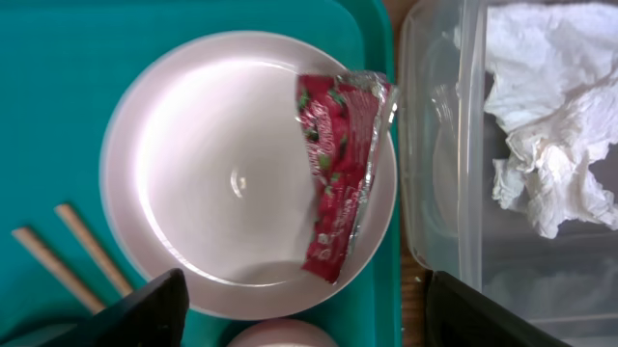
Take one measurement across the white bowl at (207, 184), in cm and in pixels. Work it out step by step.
Real span ≈ 18.6 cm
Opposite edges: (166, 54), (323, 299)
Span in pixels = √((323 - 166)² + (299 - 54)²) = 291 px
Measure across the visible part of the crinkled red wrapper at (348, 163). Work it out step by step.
Real span ≈ 10.8 cm
Opposite edges: (345, 73), (351, 248)
Span in pixels = √((351 - 345)² + (248 - 73)²) = 175 px
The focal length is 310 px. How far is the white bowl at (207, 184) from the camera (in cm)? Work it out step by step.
Depth = focal length · real span / span in pixels = 310 · 18.6 / 291 = 19.8 cm
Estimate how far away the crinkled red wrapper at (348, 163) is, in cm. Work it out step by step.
Depth = focal length · real span / span in pixels = 310 · 10.8 / 175 = 19.1 cm
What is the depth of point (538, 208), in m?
0.202
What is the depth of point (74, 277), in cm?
22.0
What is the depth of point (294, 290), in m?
0.223
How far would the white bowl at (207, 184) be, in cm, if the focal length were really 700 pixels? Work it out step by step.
Depth = focal length · real span / span in pixels = 700 · 18.6 / 291 = 44.7 cm
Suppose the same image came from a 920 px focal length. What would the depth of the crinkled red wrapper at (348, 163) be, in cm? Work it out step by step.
Depth = focal length · real span / span in pixels = 920 · 10.8 / 175 = 56.8 cm
